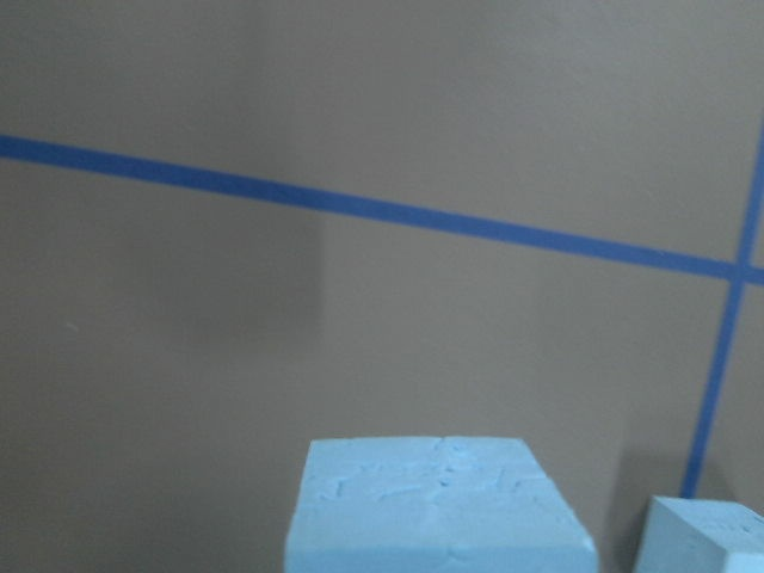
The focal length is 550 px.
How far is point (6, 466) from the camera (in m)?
0.258
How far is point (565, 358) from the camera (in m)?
0.294
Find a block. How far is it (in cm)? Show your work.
Position in the image: (386, 504)
Edge pixels: (297, 504), (566, 504)
Apparent span = 566 - 297 = 269 px
Physical span ~ 5.7 cm
Depth = focal length * physical span / apparent span = 550 * 5.7 / 269 = 11.7 cm
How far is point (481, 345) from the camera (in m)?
0.287
